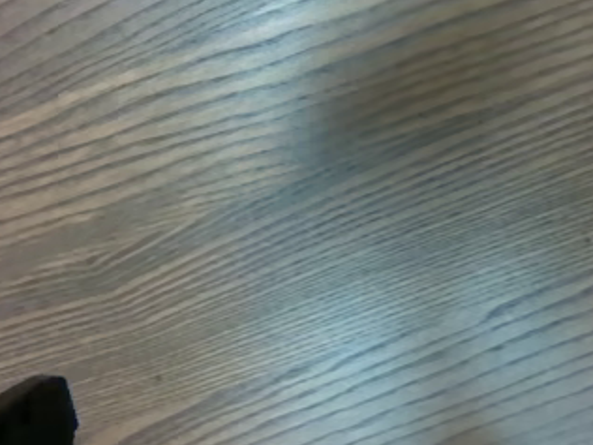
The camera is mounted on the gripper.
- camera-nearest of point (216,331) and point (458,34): point (458,34)
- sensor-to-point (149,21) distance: 9.9 inches
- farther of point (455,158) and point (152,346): point (152,346)
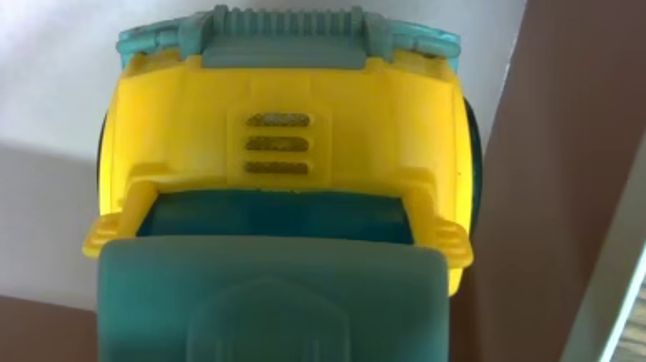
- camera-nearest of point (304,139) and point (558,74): point (304,139)
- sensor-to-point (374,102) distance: 2.8 inches
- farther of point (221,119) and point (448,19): point (448,19)
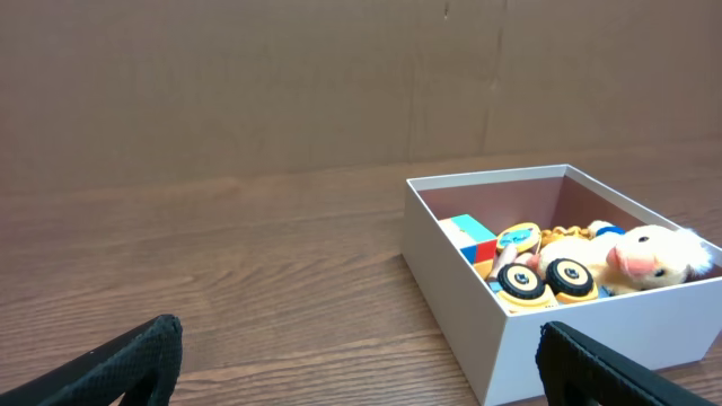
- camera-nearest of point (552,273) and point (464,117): point (552,273)
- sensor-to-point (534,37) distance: 23.5 inches
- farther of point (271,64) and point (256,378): point (271,64)
